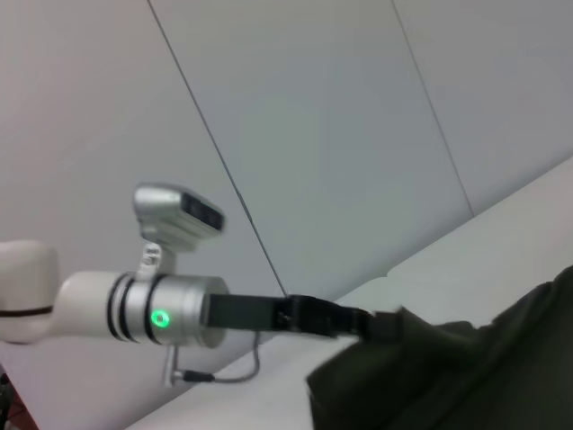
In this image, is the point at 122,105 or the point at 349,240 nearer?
the point at 122,105

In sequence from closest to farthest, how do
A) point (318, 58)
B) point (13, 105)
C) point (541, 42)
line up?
point (13, 105)
point (318, 58)
point (541, 42)

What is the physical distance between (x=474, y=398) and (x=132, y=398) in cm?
52.6

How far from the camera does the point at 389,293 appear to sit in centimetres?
80.9

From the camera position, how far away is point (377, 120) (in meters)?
0.920

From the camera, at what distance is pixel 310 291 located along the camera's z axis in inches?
35.40

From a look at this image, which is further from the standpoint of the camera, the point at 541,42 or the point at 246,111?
the point at 541,42

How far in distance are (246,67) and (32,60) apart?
0.296 meters

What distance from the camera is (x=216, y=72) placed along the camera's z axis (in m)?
0.825

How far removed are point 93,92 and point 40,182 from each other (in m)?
0.144

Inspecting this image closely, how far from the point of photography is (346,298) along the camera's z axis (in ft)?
2.866

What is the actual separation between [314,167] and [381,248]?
0.616 feet

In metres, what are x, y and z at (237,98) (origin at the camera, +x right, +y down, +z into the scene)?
(-0.074, -0.179, 0.838)

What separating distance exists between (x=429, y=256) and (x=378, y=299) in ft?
0.438

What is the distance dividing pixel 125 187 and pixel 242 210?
177mm

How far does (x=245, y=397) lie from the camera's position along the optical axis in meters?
0.697

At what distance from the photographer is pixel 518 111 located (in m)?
1.018

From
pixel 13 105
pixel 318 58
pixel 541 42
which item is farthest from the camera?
pixel 541 42

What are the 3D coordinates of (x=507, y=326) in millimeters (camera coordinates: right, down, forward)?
(220, 111, 545)

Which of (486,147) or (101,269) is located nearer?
(101,269)

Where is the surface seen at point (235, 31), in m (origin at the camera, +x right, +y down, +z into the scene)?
(-0.077, -0.276, 0.829)

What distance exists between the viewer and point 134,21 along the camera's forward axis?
0.779 metres

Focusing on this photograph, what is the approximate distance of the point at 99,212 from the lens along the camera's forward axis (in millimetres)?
782
